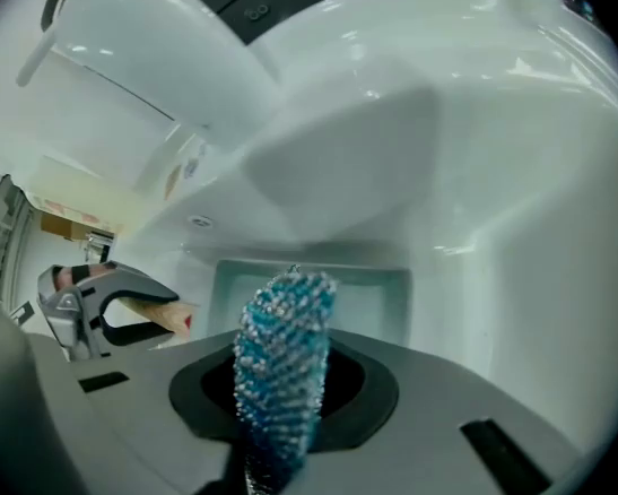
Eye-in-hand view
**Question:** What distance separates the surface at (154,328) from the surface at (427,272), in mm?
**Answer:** 305 millimetres

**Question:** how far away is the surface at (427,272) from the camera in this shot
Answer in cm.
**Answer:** 14.9 centimetres

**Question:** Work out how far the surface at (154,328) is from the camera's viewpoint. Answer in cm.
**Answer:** 14.5 centimetres

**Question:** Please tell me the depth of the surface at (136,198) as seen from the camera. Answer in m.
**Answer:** 0.206 metres

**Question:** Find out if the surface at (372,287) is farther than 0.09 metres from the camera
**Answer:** Yes

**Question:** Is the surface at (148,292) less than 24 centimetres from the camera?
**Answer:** Yes

